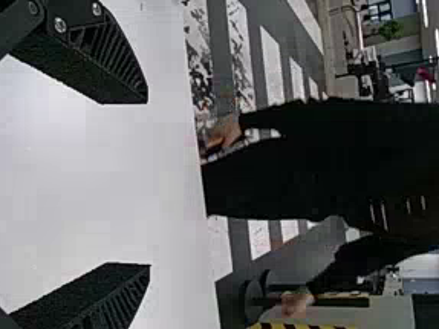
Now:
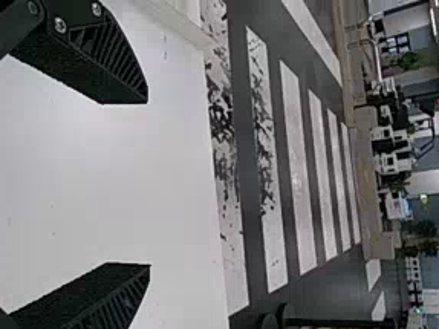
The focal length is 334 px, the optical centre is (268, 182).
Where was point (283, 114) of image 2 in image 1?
[264, 82]
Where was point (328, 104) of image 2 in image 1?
[309, 73]
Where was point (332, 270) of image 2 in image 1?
[313, 238]
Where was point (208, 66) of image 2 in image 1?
[186, 29]
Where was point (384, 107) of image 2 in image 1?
[365, 77]
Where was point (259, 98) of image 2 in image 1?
[239, 65]
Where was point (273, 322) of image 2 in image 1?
[256, 288]
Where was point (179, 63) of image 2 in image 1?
[157, 18]
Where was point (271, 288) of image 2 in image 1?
[254, 256]
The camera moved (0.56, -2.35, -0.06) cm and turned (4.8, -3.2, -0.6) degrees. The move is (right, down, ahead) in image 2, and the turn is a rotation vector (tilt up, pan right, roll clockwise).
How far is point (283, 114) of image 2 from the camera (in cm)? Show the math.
Match in image 1: (264, 82)
Lens distortion: small
Without the rotation = (264, 82) rotated by (-4.8, 3.2, 0.6) degrees = (283, 112)
Parallax in y = 112 − 114 = -2 px, too small to triangulate
Estimated depth ≈ 343.1 cm
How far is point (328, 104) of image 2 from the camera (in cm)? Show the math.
Match in image 1: (309, 73)
Lens distortion: small
Without the rotation = (309, 73) rotated by (-4.8, 3.2, 0.6) degrees = (328, 103)
Parallax in y = 103 − 104 = -1 px, too small to triangulate
Estimated depth ≈ 526.4 cm
